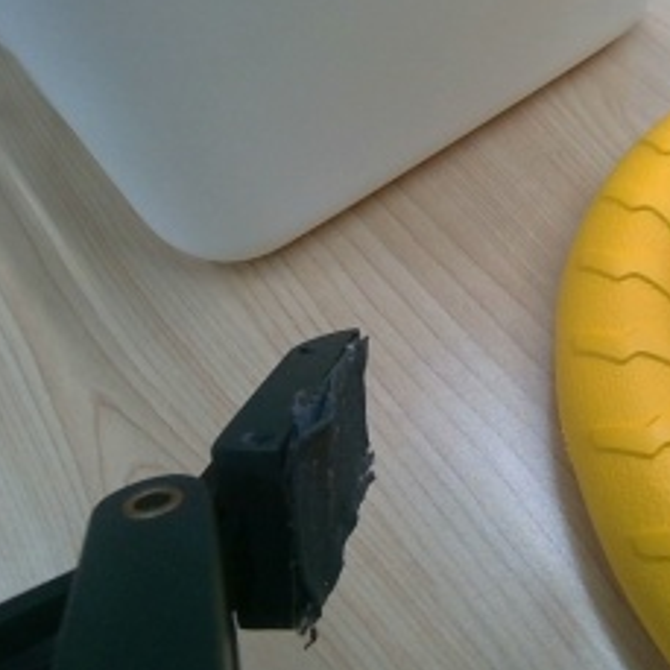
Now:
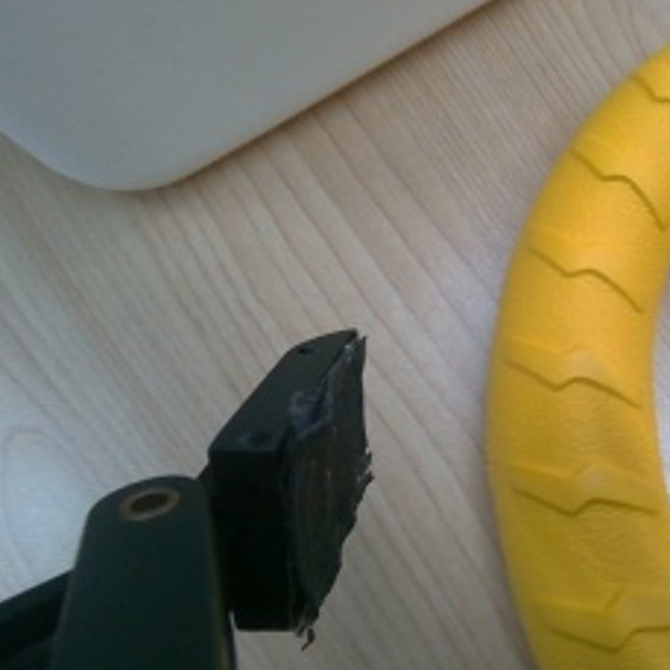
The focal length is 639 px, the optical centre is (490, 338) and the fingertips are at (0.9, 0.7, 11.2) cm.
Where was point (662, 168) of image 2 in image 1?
out of view
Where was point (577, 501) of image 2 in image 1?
[652, 446]
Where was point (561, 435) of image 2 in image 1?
[631, 398]
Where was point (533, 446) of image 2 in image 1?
[609, 410]
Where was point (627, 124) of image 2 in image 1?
[643, 171]
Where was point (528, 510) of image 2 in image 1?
[611, 462]
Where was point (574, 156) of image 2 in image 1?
[605, 198]
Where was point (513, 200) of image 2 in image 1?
[550, 251]
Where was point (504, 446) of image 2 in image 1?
[584, 417]
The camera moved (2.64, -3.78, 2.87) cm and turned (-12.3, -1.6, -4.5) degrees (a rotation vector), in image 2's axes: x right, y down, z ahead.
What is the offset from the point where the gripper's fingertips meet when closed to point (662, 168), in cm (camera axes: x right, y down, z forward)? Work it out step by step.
Match in image 1: out of view, so can't triangulate
Estimated depth ≈ 15.5 cm
Right of the camera = (x − centre x) × depth ÷ focal length = (662 − 490) × 15.5 ÷ 639 = 4.2 cm
Down from the camera = (y − centre y) × depth ÷ focal length = (168 − 338) × 15.5 ÷ 639 = -4.1 cm
From the fingertips = (right, down, depth) − fingertips = (4.2, -4.1, 15.5) − (0.9, 0.7, 11.2) = (3.3, -4.8, 4.3) cm
Would closing now pinch that exact spot? no
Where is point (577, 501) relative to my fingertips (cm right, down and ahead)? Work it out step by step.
Match in image 1: (652, 446)
Lens distortion: small
With the camera's turn undone = (652, 446) rotated by (12.3, 1.6, 4.5) degrees = (665, 321)
Shift in y = 321 − 501 = -180 px
Pixels from centre = 321 − 338 = -17 px
Depth = (focal length × move down − pixels from centre × move ahead) ÷ shift = (639 × (-3.78) − (-17) × 2.87) ÷ (-180) = (-2415.42 − (-48.79)) ÷ (-180) = -2366.63 ÷ (-180) = 13.1 cm
Right of the camera = (x − centre x) × depth ÷ focal length = (577 − 490) × 13.1 ÷ 639 = 1.8 cm
Down from the camera = (y − centre y) × depth ÷ focal length = (501 − 338) × 13.1 ÷ 639 = 3.3 cm
From the fingertips = (right, down, depth) − fingertips = (1.8, 3.3, 13.1) − (0.9, 0.7, 11.2) = (0.9, 2.6, 1.9) cm
Would closing now pinch that exact spot? no
